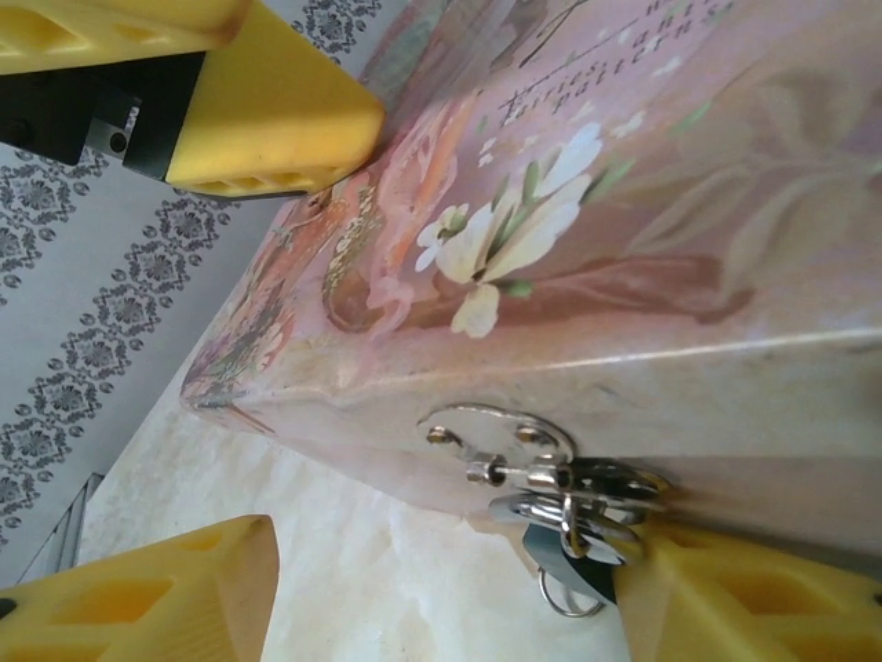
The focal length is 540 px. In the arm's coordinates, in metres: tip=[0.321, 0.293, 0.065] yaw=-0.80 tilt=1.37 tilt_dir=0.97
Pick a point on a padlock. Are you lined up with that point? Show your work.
Padlock: pixel (608, 486)
Spot straight below the gripper: (610, 623)
Error right in the image ≈ 0.035 m
Error up in the image ≈ -0.007 m (measured in the arm's xy plane; from this camera angle, the point appears above the landing spot)
Image right, in the arm's axes = (cos(yaw), sin(yaw)) = (cos(-0.80), sin(-0.80)) = (0.697, -0.717)
Image up, in the arm's axes = (-sin(yaw), cos(yaw)) = (0.717, 0.697)
Move = error right × image right + error up × image up = 0.035 × (0.697, -0.717) + (-0.007) × (0.717, 0.697) = (0.019, -0.030) m
Goal = tip + move = (0.321, 0.293) + (0.019, -0.030) = (0.340, 0.263) m
Distance to move = √(0.019² + (-0.030)²) = 0.036 m
Lined up (within 0.02 m)? 0.036 ≥ 0.02, so no
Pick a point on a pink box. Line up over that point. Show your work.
Pink box: pixel (648, 235)
Spot straight below the gripper: (610, 623)
Error right in the image ≈ 0.057 m
Error up in the image ≈ -0.002 m
Image right, in the arm's axes = (cos(yaw), sin(yaw)) = (cos(-0.80), sin(-0.80)) = (0.697, -0.717)
Image up, in the arm's axes = (-sin(yaw), cos(yaw)) = (0.717, 0.697)
Move = error right × image right + error up × image up = 0.057 × (0.697, -0.717) + (-0.002) × (0.717, 0.697) = (0.038, -0.042) m
Goal = tip + move = (0.321, 0.293) + (0.038, -0.042) = (0.359, 0.251) m
Distance to move = √(0.038² + (-0.042)²) = 0.057 m
Lined up before the move (within 0.02 m)? 0.057 ≥ 0.02, so no
